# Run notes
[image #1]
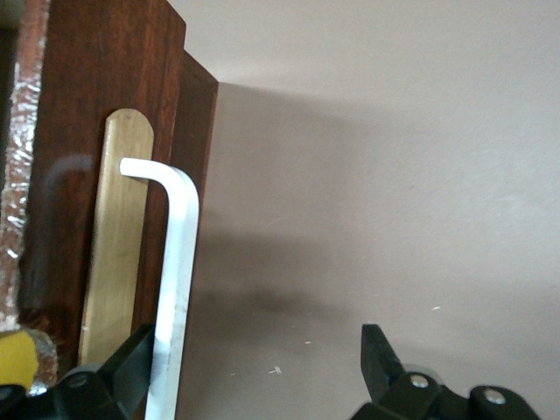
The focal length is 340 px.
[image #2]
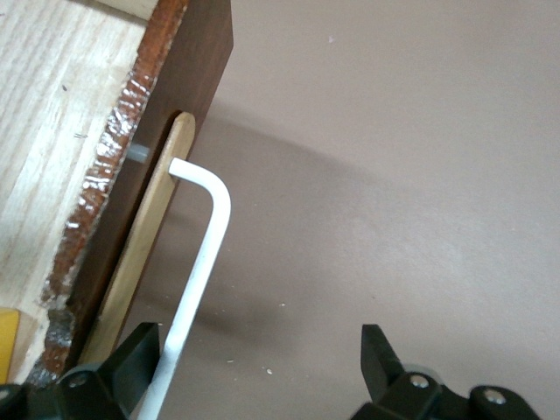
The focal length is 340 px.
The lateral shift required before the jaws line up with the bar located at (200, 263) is 2.3 cm to the left.
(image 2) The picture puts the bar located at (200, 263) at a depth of 14.0 cm.
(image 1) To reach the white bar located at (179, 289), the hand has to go left.
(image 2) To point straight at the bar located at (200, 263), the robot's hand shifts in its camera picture up.
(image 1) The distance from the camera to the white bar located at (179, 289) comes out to 13.5 cm.
